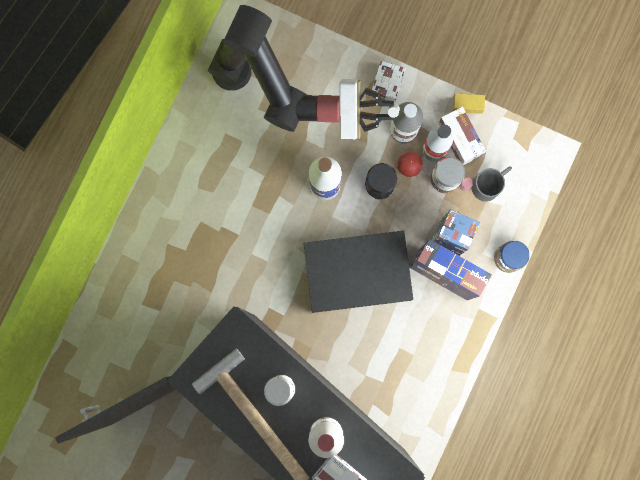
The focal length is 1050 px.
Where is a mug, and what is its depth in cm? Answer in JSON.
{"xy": [489, 184], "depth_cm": 262.2}
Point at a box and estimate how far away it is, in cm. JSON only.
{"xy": [463, 136], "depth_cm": 256.3}
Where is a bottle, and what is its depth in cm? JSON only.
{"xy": [326, 437], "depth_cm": 185.6}
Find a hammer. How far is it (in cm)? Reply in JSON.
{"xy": [248, 410], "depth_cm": 203.3}
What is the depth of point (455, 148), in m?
2.588
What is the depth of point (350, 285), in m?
2.540
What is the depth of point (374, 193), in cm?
254.5
